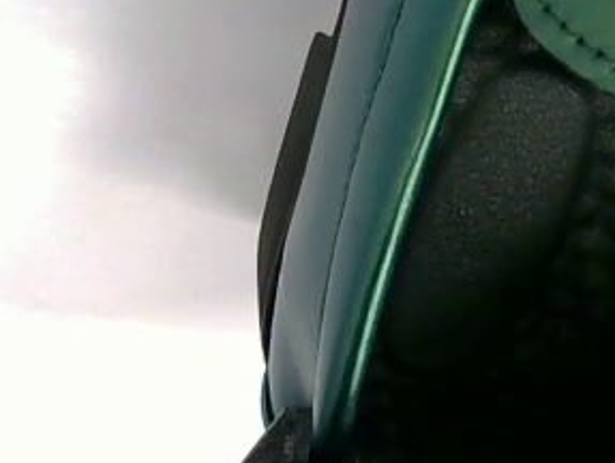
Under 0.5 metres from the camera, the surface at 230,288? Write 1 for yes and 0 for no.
1
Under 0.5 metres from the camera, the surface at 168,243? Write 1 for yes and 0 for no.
1
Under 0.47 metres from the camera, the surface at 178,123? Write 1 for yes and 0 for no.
1
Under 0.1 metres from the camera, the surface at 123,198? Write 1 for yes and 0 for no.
0
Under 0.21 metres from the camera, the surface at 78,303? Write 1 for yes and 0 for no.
0
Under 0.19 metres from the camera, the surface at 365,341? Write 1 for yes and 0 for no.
1
